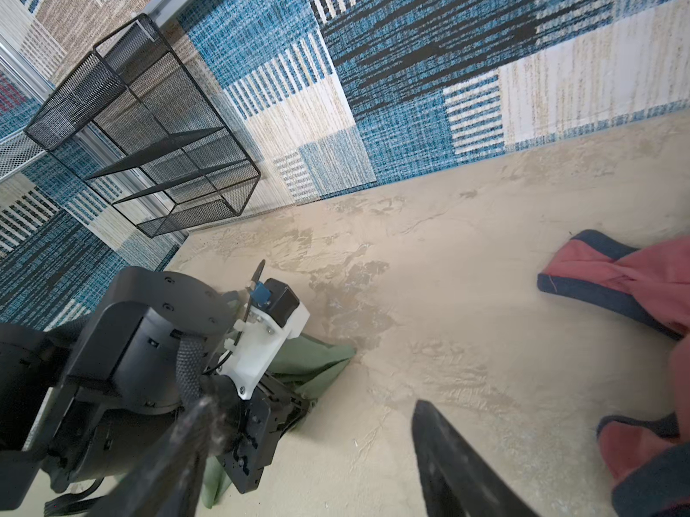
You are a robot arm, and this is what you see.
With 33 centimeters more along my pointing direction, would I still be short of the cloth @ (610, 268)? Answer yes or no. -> No
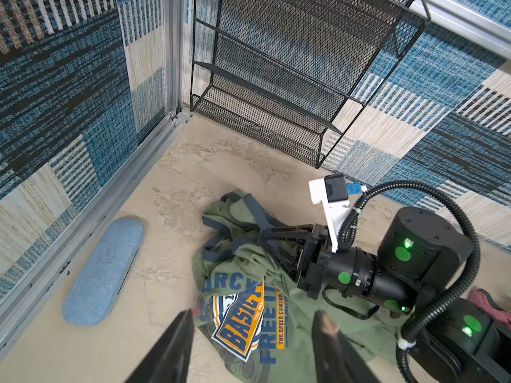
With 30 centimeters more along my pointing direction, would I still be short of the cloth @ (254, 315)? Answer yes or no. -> No
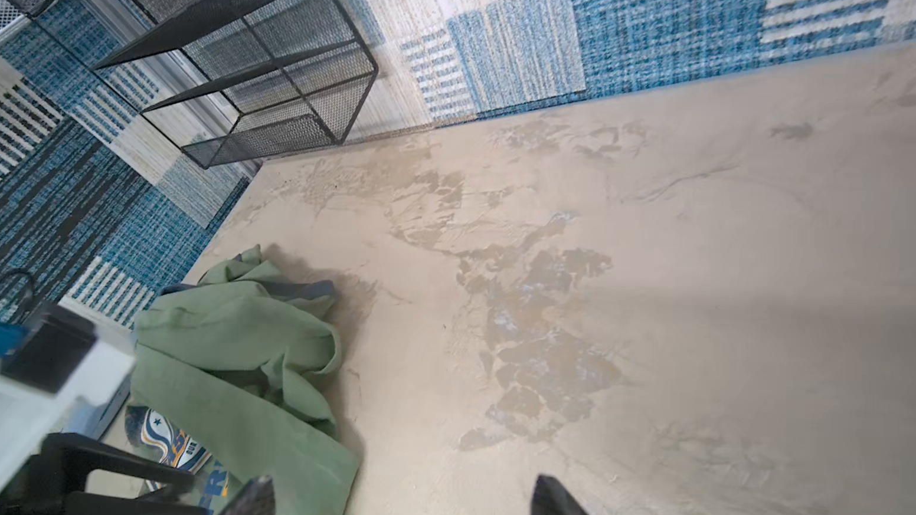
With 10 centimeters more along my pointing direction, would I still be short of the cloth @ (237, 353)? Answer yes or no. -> Yes
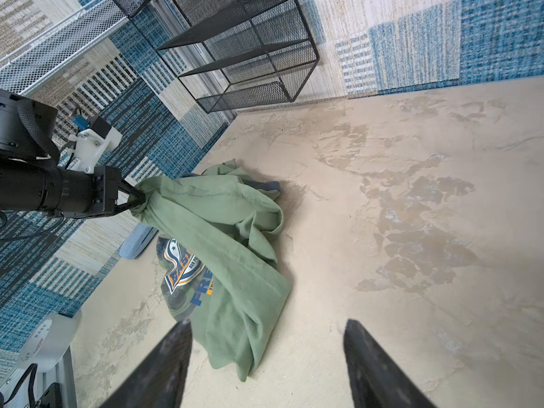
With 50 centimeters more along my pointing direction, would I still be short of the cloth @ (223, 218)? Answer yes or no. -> No
